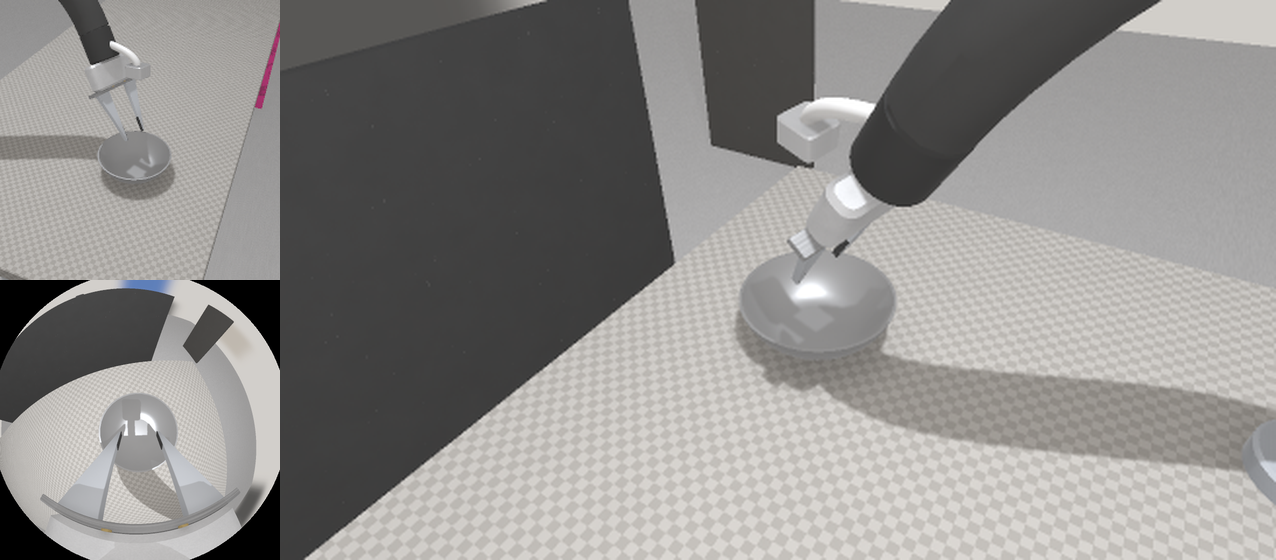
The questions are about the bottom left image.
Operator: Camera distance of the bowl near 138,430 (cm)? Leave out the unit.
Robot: 20.5
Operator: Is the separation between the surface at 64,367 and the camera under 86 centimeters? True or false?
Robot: True
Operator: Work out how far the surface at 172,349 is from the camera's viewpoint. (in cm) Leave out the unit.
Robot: 132.8
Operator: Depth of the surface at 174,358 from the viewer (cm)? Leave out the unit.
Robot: 127.5
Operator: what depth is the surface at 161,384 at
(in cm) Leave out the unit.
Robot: 24.0
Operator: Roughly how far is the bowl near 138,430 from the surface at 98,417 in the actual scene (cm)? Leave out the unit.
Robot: 9.9
